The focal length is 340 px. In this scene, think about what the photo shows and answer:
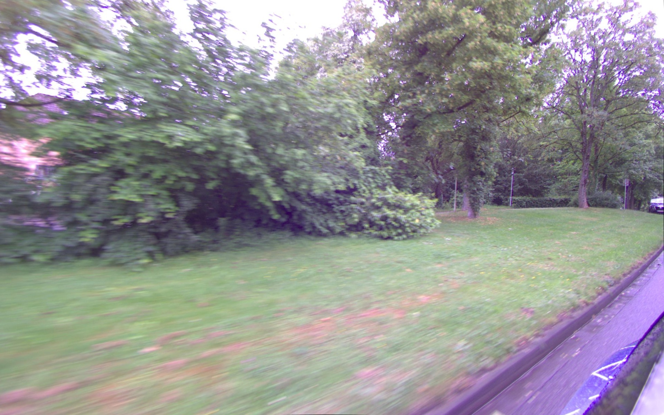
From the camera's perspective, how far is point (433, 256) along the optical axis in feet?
25.4

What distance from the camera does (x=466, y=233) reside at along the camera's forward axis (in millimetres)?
11589

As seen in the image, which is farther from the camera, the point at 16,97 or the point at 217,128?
the point at 16,97

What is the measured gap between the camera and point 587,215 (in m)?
21.1

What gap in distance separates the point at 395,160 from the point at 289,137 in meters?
6.96

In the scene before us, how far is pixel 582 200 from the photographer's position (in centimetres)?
2684

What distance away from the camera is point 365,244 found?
30.1 feet

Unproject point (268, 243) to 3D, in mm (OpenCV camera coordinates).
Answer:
(-1451, 962, 8498)

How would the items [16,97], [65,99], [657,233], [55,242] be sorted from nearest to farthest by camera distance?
[55,242], [65,99], [16,97], [657,233]

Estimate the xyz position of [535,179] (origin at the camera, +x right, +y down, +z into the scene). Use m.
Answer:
(23.71, -2.67, 39.18)

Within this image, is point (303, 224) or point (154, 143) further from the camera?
point (303, 224)

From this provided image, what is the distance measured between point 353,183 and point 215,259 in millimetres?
5288

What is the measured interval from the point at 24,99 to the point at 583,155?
37.4m

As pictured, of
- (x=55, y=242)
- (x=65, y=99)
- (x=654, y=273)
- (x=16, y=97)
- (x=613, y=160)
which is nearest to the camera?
(x=55, y=242)

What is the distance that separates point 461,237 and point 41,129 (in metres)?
10.5

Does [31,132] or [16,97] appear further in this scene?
[16,97]

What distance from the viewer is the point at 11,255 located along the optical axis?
551 centimetres

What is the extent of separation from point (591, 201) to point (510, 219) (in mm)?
17966

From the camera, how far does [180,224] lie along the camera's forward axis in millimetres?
7984

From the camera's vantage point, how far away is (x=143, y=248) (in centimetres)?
617

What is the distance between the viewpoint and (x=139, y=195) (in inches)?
231

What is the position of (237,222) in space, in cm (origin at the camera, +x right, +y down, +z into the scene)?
(-234, 48, 888)

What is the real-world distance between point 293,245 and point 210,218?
279cm
